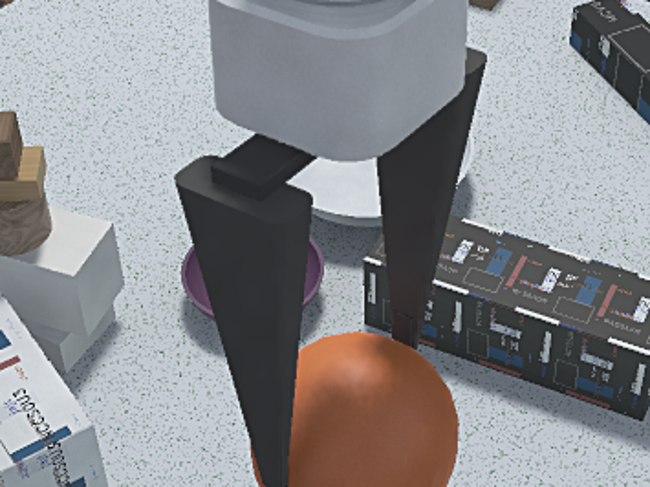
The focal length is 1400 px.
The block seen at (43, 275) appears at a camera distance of 908 mm.
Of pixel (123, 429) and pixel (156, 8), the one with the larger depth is pixel (156, 8).
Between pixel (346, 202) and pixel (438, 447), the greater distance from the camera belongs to pixel (346, 202).
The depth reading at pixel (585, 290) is 905 mm.
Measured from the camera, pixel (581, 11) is 1165 mm away.
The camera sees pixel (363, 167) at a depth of 1089 mm.
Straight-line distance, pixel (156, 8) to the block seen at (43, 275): 418 mm.
